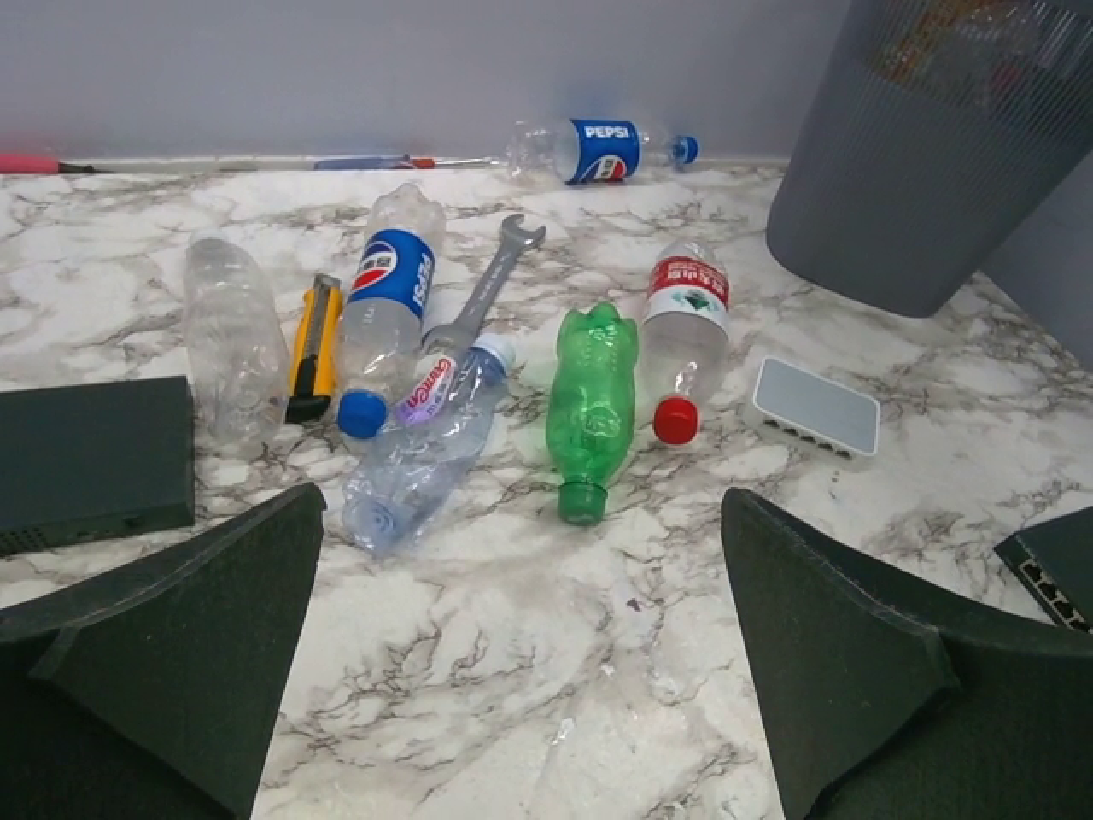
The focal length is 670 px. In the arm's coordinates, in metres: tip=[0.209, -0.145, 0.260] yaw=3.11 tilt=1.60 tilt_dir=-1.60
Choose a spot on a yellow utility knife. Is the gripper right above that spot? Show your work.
Yellow utility knife: at (313, 357)
Where the gripper would land: (443, 784)
Error right in the picture ≈ -0.120 m
Error up in the picture ≈ 0.261 m
Picture right, in the arm's axes = (cos(yaw), sin(yaw)) = (cos(3.11), sin(3.11)) = (-1.000, 0.032)
Picture up, in the arm's axes = (-sin(yaw), cos(yaw)) = (-0.032, -1.000)
Move = error right × picture right + error up × picture up = -0.120 × (-1.000, 0.032) + 0.261 × (-0.032, -1.000) = (0.112, -0.265) m
Target = tip + move = (0.209, -0.145) + (0.112, -0.265) = (0.321, -0.410) m
Distance to move = √(0.112² + (-0.265)²) = 0.288 m
Lined up (within 0.02 m)? 0.288 ≥ 0.02, so no
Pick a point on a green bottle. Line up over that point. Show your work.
Green bottle: at (590, 417)
Where the gripper would land: (443, 784)
Error right in the picture ≈ 0.070 m
Error up in the picture ≈ 0.208 m
Picture right, in the arm's axes = (cos(yaw), sin(yaw)) = (cos(3.11), sin(3.11)) = (-1.000, 0.032)
Picture up, in the arm's axes = (-sin(yaw), cos(yaw)) = (-0.032, -1.000)
Move = error right × picture right + error up × picture up = 0.070 × (-1.000, 0.032) + 0.208 × (-0.032, -1.000) = (-0.077, -0.206) m
Target = tip + move = (0.209, -0.145) + (-0.077, -0.206) = (0.132, -0.351) m
Distance to move = √((-0.077)² + (-0.206)²) = 0.220 m
Lined up already (within 0.02 m)? 0.220 ≥ 0.02, so no
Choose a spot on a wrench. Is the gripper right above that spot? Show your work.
Wrench: at (456, 333)
Where the gripper would land: (443, 784)
Error right in the picture ≈ -0.023 m
Error up in the picture ≈ 0.318 m
Picture right, in the arm's axes = (cos(yaw), sin(yaw)) = (cos(3.11), sin(3.11)) = (-1.000, 0.032)
Picture up, in the arm's axes = (-sin(yaw), cos(yaw)) = (-0.032, -1.000)
Move = error right × picture right + error up × picture up = -0.023 × (-1.000, 0.032) + 0.318 × (-0.032, -1.000) = (0.013, -0.319) m
Target = tip + move = (0.209, -0.145) + (0.013, -0.319) = (0.222, -0.464) m
Distance to move = √(0.013² + (-0.319)²) = 0.319 m
Lined up (within 0.02 m)? 0.319 ≥ 0.02, so no
